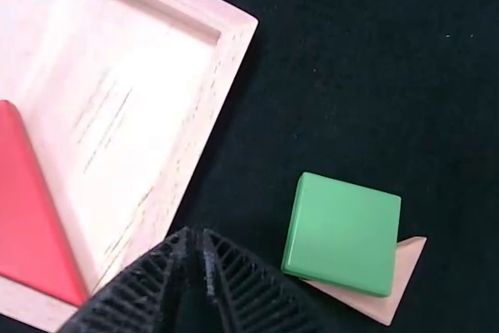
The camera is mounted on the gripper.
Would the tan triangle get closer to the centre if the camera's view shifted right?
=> yes
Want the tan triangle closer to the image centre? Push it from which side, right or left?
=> right
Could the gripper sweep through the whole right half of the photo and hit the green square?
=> yes
